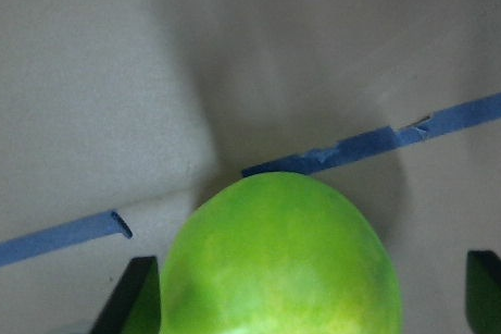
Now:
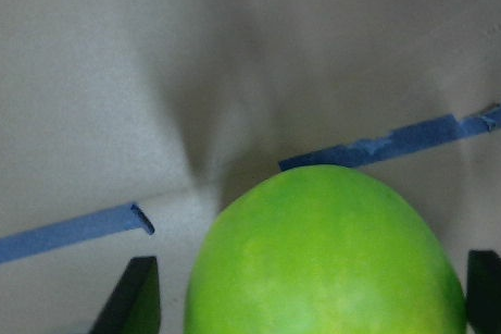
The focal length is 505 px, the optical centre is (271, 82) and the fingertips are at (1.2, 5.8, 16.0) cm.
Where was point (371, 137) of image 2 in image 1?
[321, 147]
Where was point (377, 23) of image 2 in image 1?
[322, 49]
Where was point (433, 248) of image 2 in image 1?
[366, 238]
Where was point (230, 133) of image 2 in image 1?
[198, 146]
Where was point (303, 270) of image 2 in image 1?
[253, 257]
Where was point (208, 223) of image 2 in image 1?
[179, 227]
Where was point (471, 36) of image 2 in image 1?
[402, 59]
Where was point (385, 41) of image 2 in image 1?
[329, 65]
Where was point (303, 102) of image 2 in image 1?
[261, 118]
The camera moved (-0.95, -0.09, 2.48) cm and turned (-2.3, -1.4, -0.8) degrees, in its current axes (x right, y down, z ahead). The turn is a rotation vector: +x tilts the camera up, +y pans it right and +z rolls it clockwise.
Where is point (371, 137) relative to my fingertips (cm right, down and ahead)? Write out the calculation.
In image 1: (321, 147)
Lens distortion: small
Without the rotation = (321, 147) rotated by (2.3, 1.4, 0.8) degrees = (332, 127)
Shift in x = 332 - 371 = -39 px
Pixels from centre = 332 - 271 = 61 px
Depth = (focal length * move right - pixels from centre * move ahead) / shift = (505 * (-0.95) - 61 * 2.48) / (-39) = (-479.75 - 151.28) / (-39) = -631.03 / (-39) = 16.2 cm
Right of the camera = (x - centre x) * depth / focal length = (371 - 271) * 16.2 / 505 = 3.2 cm
Down from the camera = (y - centre y) * depth / focal length = (137 - 82) * 16.2 / 505 = 1.8 cm
Offset = (right, down, depth) - fingertips = (3.2, 1.8, 16.2) - (1.2, 5.8, 16.0) = (2.0, -4.0, 0.2) cm
Between the fingers? no
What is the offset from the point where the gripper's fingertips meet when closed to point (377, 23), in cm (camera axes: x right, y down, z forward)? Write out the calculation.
In image 1: (322, 49)
Lens distortion: small
Without the rotation = (322, 49) rotated by (2.3, 1.4, 0.8) degrees = (335, 29)
Shift in x = 335 - 377 = -42 px
Pixels from centre = 335 - 271 = 64 px
Depth = (focal length * move right - pixels from centre * move ahead) / shift = (505 * (-0.95) - 64 * 2.48) / (-42) = (-479.75 - 158.72) / (-42) = -638.47 / (-42) = 15.2 cm
Right of the camera = (x - centre x) * depth / focal length = (377 - 271) * 15.2 / 505 = 3.2 cm
Down from the camera = (y - centre y) * depth / focal length = (23 - 82) * 15.2 / 505 = -1.8 cm
Offset = (right, down, depth) - fingertips = (3.2, -1.8, 15.2) - (1.2, 5.8, 16.0) = (2.0, -7.6, -0.8) cm
Between the fingers? no
